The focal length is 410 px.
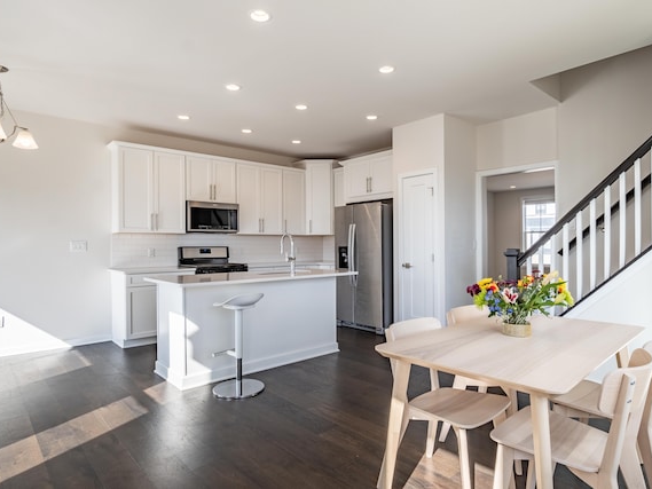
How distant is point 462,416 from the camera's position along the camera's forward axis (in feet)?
5.75

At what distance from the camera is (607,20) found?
105 inches

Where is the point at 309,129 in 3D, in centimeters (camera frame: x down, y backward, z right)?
(-146, -518, -20)

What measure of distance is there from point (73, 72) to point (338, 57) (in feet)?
7.27

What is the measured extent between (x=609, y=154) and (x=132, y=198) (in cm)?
526

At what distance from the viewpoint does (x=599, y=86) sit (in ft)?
13.6

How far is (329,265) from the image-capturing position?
6.80 m

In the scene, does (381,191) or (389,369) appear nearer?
(389,369)

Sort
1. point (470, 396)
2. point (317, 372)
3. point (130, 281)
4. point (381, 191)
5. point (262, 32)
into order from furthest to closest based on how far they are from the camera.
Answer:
point (381, 191)
point (130, 281)
point (317, 372)
point (262, 32)
point (470, 396)

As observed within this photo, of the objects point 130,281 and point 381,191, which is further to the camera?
point 381,191

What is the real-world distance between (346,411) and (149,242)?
3.64 m

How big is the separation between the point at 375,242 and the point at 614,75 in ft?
10.1

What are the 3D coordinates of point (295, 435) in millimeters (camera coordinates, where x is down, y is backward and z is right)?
(1169, -2484, -188)

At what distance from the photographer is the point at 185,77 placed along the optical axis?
3524 millimetres

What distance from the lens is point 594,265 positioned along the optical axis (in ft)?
10.5

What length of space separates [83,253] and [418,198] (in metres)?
4.01

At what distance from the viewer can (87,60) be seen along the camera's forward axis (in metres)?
3.18

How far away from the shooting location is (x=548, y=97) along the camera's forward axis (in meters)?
4.17

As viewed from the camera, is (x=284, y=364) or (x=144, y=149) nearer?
(x=284, y=364)

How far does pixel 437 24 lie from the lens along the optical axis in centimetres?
269

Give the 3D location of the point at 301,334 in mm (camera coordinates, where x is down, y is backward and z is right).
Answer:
(909, -4078, -240)

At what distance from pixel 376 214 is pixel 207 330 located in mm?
2683

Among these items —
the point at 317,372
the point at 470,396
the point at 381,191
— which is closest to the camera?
the point at 470,396
